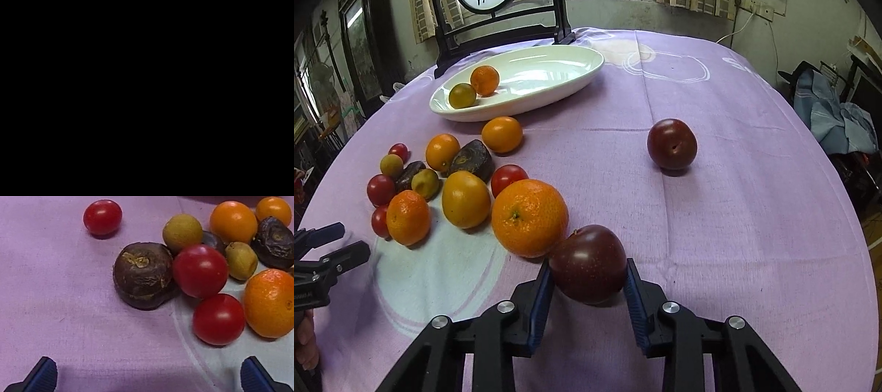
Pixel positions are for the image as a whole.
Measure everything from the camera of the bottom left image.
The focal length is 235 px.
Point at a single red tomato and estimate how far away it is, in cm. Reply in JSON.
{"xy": [102, 217], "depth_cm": 16.7}
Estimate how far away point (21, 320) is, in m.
0.136
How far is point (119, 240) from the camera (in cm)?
17.9
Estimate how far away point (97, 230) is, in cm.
17.1
